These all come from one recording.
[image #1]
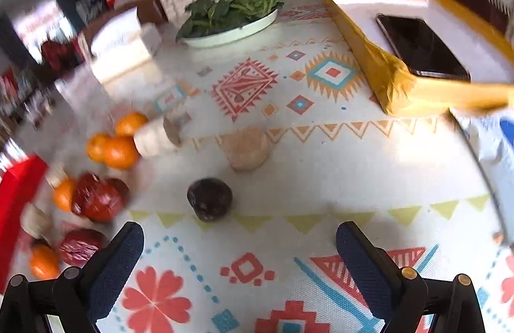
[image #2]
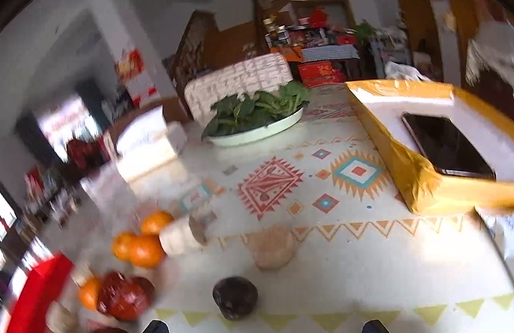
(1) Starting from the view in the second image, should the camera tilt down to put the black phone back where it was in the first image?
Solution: yes
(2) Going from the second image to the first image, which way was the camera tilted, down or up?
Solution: down
